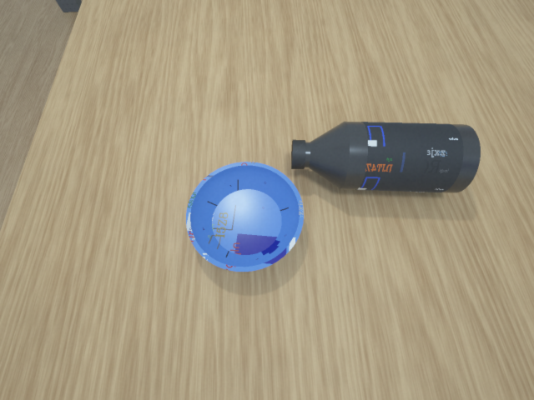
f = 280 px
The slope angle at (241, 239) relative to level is 0°.
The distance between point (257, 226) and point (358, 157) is 0.118 m.
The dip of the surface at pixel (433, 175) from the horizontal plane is 60°.
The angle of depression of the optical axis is 66°.
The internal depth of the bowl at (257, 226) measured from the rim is 0.024 m.
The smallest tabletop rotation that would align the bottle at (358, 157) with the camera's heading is 85°.
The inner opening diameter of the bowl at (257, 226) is 0.105 m.
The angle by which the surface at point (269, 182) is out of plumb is 37°.
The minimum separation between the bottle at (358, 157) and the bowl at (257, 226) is 0.010 m.
